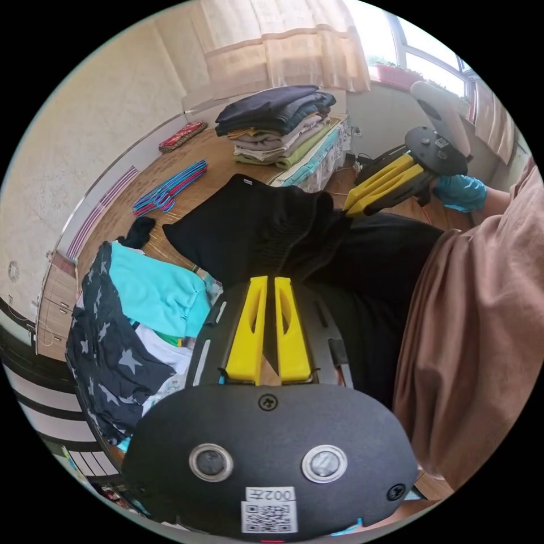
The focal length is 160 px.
The surface at (153, 173) — depth? [meters]
Answer:
1.049 m
How far is the surface at (167, 174) from me, looking through this camera? [meters]
Answer:
0.889 m
Which is nearest the camera out of the surface at (163, 339) and the surface at (322, 169)?
Answer:
the surface at (163, 339)
Are the camera and the surface at (161, 325) separated by more than 0.16 m? Reply YES or NO.
Answer:
YES
Camera-wise, the surface at (182, 240) or the surface at (245, 169), which is closer?
Answer:
the surface at (182, 240)
Roughly how far is the surface at (182, 240) from the surface at (322, 169) in the actual scene? [meters]
Answer:
0.784 m
Measure how far the surface at (163, 339) and the surface at (161, 325) are from each other. [meters]
Answer:
0.034 m
